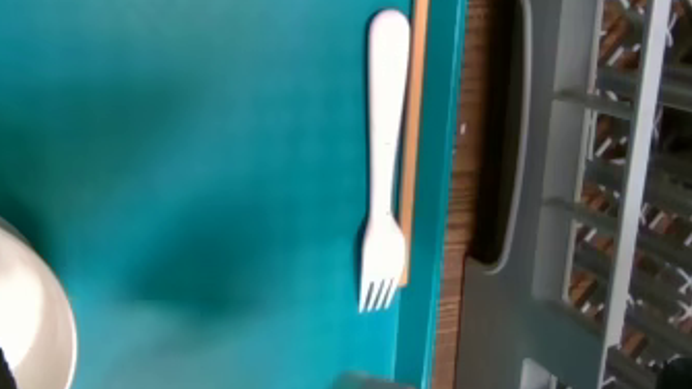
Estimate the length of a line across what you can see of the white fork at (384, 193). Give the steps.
Actual size ≈ 15.9 cm
Opposite edges: (381, 310), (391, 12)
Size in the image = sqrt((391 - 381)^2 + (310 - 12)^2) = 298 px
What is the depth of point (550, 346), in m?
0.336
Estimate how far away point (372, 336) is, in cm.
37.1
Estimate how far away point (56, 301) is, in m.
0.276
